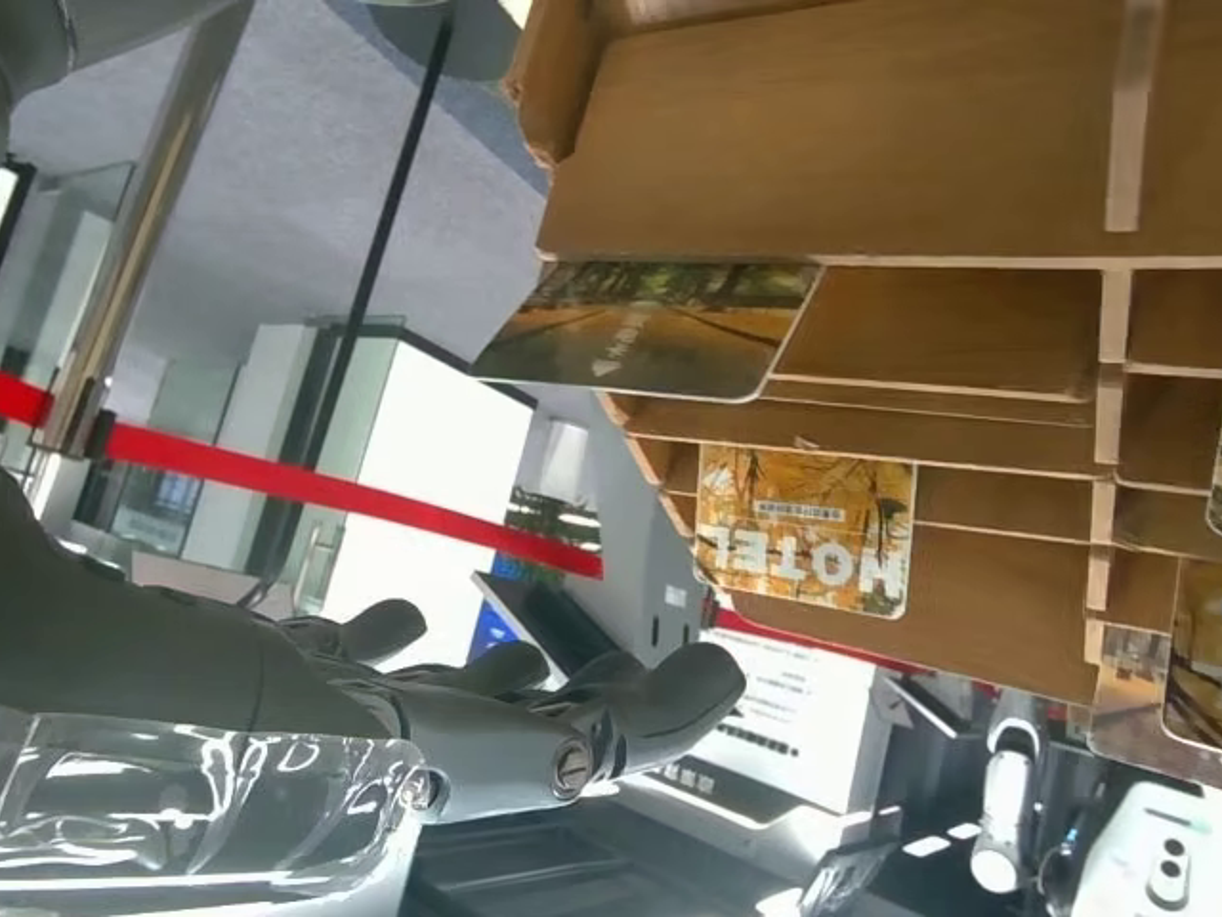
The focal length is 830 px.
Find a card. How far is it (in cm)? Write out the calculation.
Pixel: (804, 532)
Opposite edges: (695, 520), (911, 542)
Apparent size = √((911 - 695)² + (542 - 520)²) = 217 px
Physical size ≈ 4.9 cm
Depth = focal length × physical size / apparent size = 830 × 4.9 / 217 = 18.7 cm
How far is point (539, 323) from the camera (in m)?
0.139
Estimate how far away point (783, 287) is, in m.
0.123
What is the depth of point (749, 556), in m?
0.193
